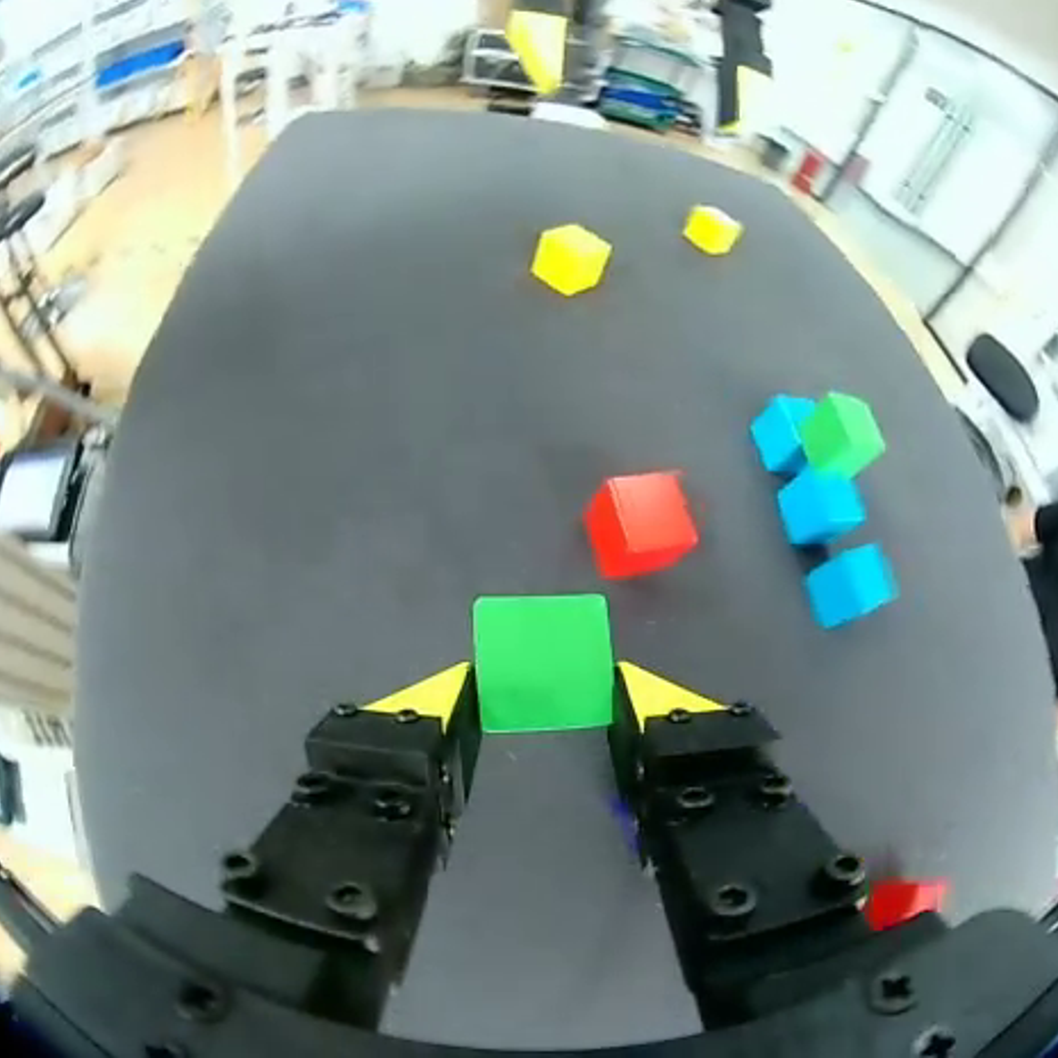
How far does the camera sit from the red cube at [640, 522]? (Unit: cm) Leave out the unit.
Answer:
16.7
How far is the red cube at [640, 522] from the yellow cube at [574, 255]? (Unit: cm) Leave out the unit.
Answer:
16.8
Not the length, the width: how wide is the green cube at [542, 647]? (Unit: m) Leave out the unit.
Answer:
0.028
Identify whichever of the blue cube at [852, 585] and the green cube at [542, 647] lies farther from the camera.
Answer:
blue cube
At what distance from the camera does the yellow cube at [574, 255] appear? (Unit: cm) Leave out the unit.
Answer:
24.9
